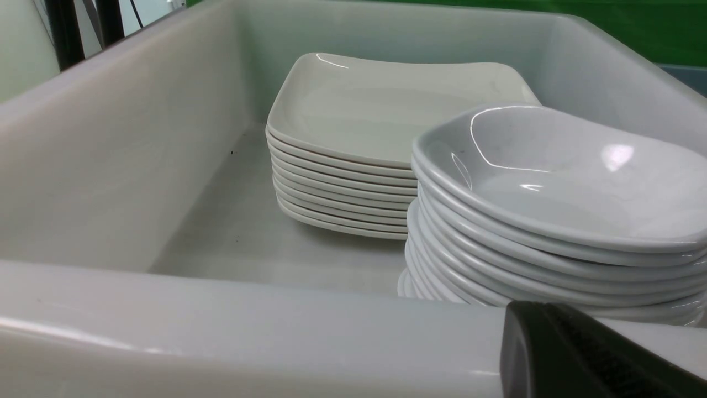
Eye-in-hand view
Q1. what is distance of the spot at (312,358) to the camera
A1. 12.2 cm.

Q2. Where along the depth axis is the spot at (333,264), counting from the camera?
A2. 38.3 cm.

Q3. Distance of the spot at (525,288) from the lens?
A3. 19.1 cm.

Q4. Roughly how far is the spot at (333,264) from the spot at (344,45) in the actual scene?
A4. 29.2 cm.

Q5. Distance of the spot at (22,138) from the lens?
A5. 24.5 cm.

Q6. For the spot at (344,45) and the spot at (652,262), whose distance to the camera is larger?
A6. The spot at (344,45).

